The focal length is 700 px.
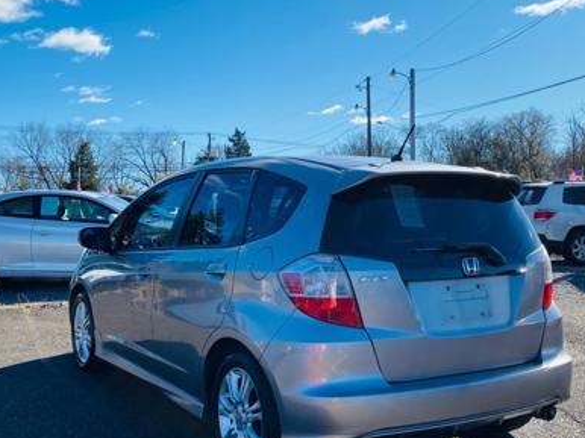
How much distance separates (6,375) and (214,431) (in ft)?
9.11

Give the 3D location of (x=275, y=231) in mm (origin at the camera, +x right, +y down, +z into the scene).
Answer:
(-84, 60, 3415)

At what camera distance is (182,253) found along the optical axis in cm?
414

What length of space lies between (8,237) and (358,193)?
26.5 feet

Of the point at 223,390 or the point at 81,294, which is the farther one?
the point at 81,294

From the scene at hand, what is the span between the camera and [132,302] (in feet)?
15.5

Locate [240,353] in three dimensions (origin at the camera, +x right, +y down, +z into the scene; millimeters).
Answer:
(-257, 666, 3453)

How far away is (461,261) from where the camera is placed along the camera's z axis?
3.30 meters

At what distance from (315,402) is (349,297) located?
473mm

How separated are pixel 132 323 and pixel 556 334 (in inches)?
106

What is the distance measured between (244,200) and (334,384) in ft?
3.96

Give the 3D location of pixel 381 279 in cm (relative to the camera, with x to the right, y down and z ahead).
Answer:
(39, 27, 310)

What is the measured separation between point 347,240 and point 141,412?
2.35 metres

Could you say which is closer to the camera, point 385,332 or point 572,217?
point 385,332

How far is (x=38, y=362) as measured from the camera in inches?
244

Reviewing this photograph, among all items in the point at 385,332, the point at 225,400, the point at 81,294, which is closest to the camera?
the point at 385,332

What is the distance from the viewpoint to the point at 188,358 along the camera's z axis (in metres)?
3.93

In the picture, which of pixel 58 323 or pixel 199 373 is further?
pixel 58 323

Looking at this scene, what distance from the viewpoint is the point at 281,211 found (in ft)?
11.4

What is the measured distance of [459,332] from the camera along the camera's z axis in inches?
126

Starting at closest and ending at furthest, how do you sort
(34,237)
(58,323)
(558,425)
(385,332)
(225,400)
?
(385,332), (225,400), (558,425), (58,323), (34,237)

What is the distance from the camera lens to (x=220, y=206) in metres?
4.01

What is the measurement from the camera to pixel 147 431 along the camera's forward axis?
437 cm
